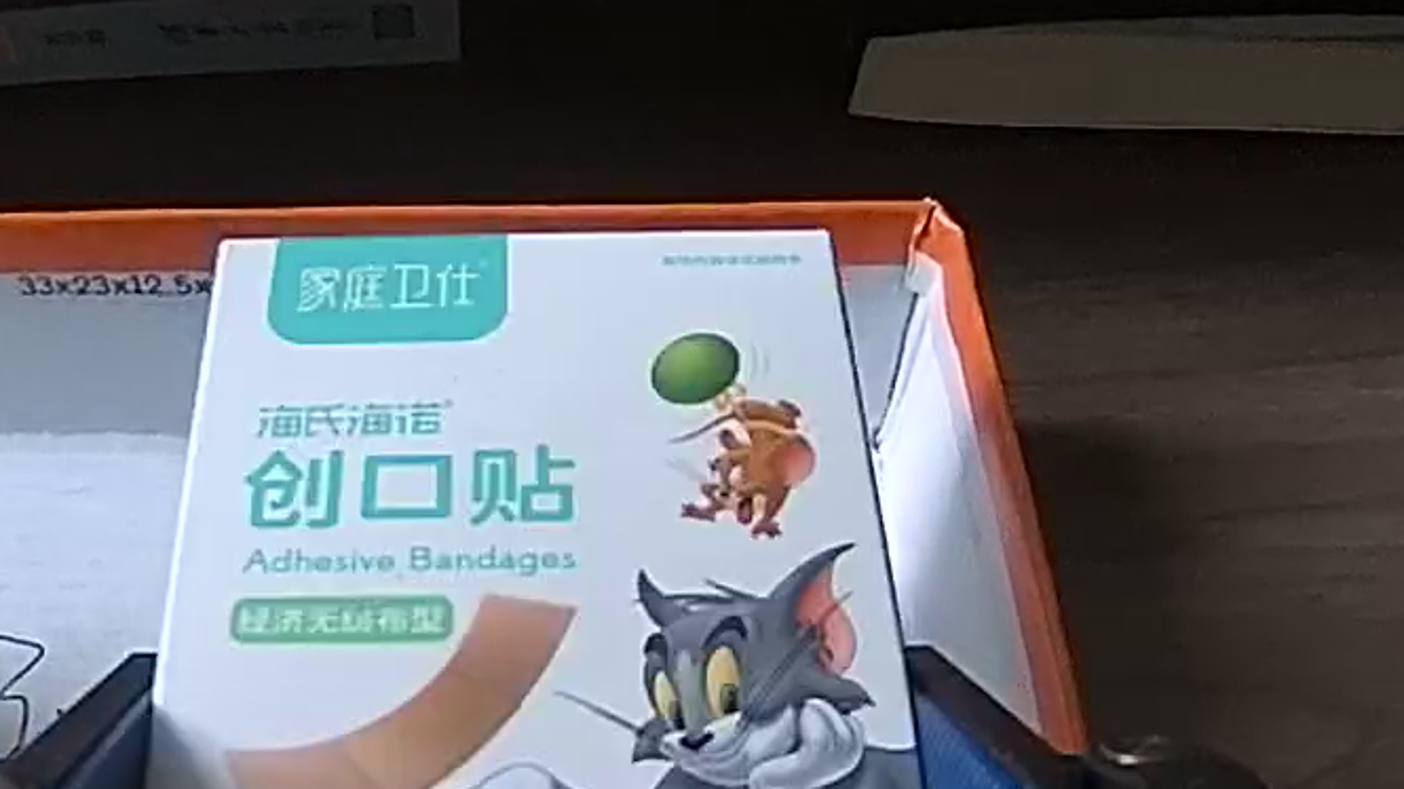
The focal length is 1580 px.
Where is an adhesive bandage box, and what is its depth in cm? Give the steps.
Position in the image: (530, 745)
Opposite edges: (160, 680), (901, 665)
Apparent size = sqrt((901 - 160)**2 + (680 - 665)**2) = 741 px
Physical size ~ 6.0 cm
Depth = focal length * physical size / apparent size = 1580 * 6.0 / 741 = 12.8 cm
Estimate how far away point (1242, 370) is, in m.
0.258
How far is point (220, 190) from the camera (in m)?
0.289
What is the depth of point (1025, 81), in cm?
27.9
